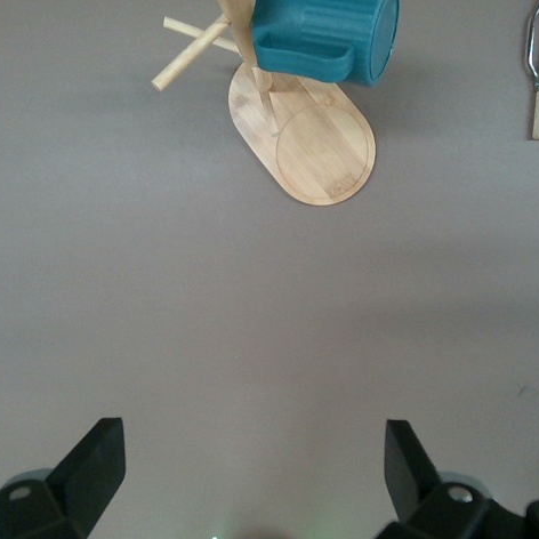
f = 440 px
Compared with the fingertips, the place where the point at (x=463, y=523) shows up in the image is lower.
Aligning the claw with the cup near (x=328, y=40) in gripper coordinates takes 4 cm right and 23 cm up.
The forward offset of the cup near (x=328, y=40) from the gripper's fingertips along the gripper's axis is 19 cm.
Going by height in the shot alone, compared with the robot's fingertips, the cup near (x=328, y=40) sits higher.
